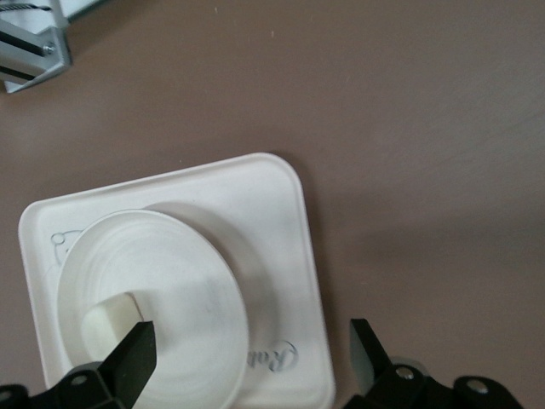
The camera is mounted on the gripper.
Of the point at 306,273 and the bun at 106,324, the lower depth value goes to the point at 306,273.
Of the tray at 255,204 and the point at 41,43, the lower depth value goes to the tray at 255,204.
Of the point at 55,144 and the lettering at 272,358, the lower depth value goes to the lettering at 272,358.
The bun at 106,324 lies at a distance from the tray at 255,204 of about 7.5in.
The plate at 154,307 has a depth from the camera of 12.2in.
